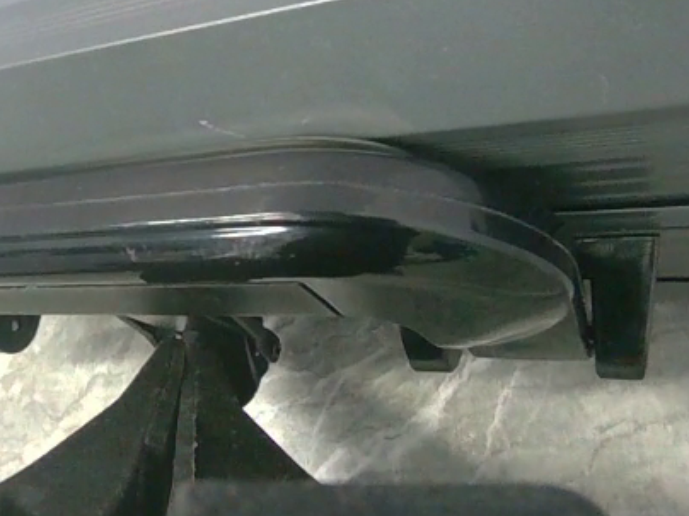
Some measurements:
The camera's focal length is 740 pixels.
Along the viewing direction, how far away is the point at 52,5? Measured from the camera, the point at 52,5 is 9.2 centimetres away.
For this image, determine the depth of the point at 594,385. The point at 594,385 sits 15.4 centimetres from the camera.
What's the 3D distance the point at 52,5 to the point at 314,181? The point at 52,5 and the point at 314,181 sit about 4.6 centimetres from each other.
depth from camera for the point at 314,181 The point at 314,181 has a depth from the camera of 7.6 centimetres.
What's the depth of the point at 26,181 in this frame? Measured from the camera, the point at 26,181 is 9.6 centimetres away.
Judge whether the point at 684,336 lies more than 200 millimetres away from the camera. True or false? False
